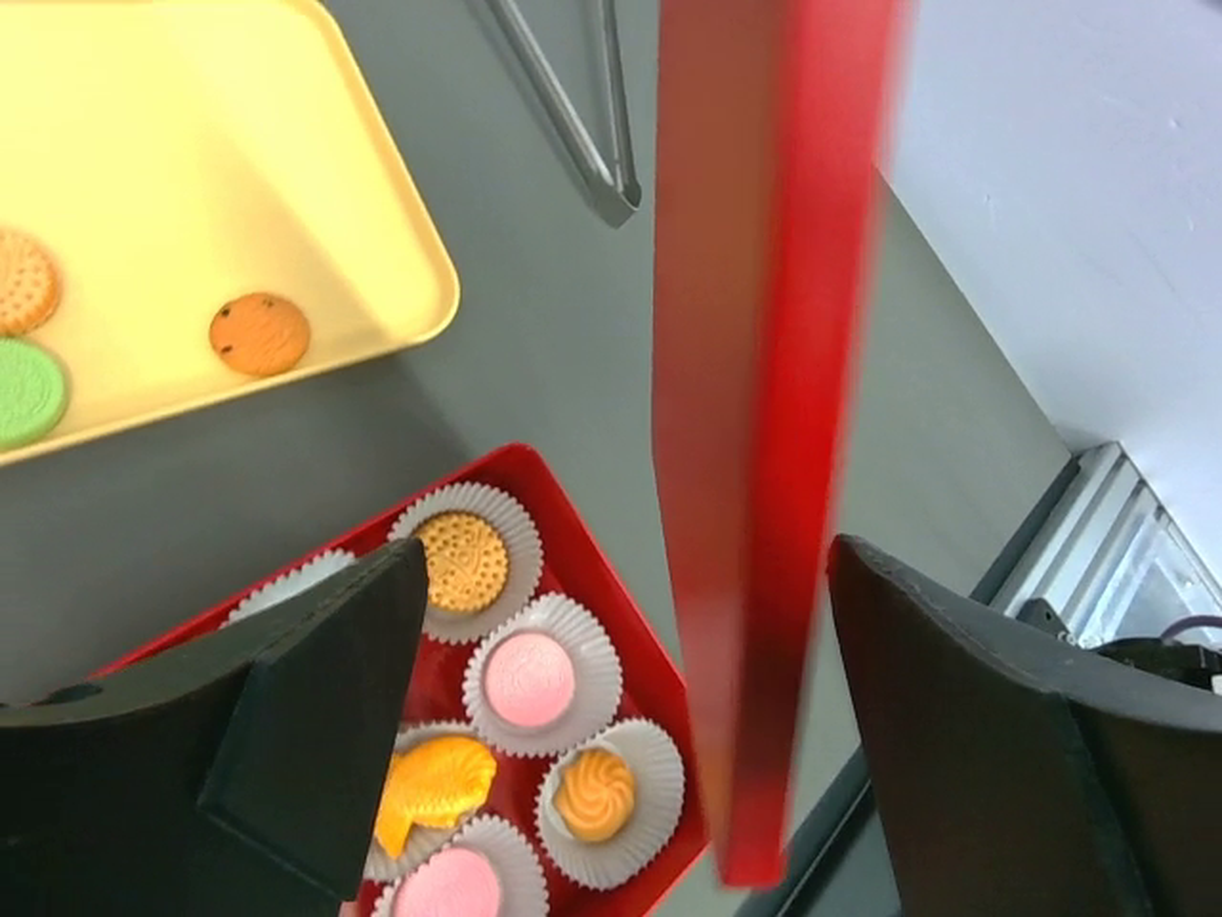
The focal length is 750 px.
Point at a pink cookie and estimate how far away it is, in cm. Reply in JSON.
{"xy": [527, 673], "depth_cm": 35.9}
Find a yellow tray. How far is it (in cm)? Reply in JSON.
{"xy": [201, 157], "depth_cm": 36.7}
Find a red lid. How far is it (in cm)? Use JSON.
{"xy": [774, 85], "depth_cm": 8.8}
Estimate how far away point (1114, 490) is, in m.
0.65
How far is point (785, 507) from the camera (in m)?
0.11
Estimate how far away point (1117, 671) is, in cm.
7.9
